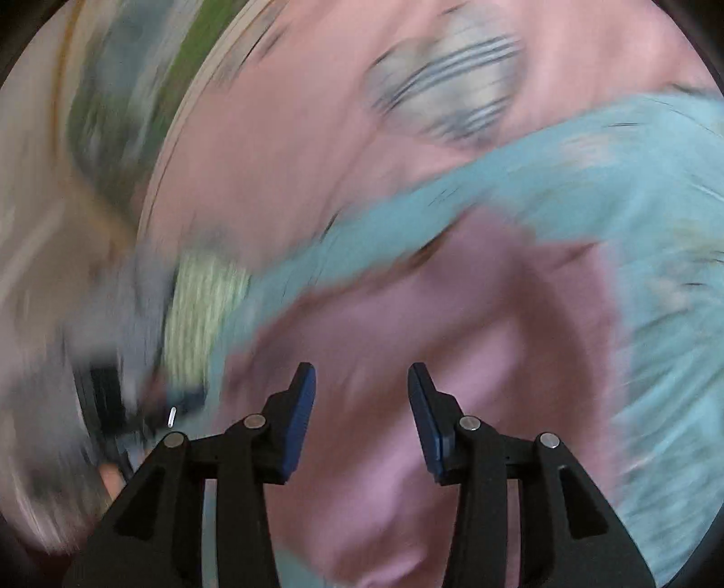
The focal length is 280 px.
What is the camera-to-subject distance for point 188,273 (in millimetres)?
616

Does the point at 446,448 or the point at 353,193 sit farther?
the point at 353,193

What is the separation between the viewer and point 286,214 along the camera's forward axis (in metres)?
0.442

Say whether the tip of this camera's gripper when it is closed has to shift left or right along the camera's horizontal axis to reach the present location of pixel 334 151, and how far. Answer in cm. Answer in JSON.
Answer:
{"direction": "left", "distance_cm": 3.6}

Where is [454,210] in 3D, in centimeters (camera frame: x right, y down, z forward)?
(10.3, -9.8, 28.1)

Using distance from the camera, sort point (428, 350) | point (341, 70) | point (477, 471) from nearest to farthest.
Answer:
1. point (477, 471)
2. point (428, 350)
3. point (341, 70)

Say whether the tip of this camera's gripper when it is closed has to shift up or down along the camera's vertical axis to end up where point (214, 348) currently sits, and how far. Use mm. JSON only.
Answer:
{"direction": "down", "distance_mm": 75}

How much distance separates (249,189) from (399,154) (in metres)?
0.253

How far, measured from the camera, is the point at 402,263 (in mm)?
293

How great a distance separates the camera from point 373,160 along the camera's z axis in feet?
1.126

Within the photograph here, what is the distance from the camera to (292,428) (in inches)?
3.12

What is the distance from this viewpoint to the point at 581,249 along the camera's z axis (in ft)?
0.464

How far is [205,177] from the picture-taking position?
412 mm

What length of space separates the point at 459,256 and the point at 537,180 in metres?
0.118

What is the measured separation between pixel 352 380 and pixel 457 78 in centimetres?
35.4

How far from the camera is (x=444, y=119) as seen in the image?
0.918 feet

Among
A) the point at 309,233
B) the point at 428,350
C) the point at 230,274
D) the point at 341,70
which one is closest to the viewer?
the point at 428,350

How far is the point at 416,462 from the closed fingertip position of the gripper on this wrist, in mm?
96

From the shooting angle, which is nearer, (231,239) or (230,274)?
(231,239)

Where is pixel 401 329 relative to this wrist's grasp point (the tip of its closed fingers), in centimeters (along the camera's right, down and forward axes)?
(3.5, -1.1, 11.3)

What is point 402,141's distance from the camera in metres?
0.315

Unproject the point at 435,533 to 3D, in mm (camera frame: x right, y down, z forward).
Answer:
(49, 151, 128)

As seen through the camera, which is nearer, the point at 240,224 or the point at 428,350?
the point at 428,350

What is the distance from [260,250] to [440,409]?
521 millimetres

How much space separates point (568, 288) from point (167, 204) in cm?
71.4

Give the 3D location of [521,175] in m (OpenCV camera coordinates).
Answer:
(0.167, -0.129, 0.232)

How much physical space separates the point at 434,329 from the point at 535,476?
16.9 centimetres
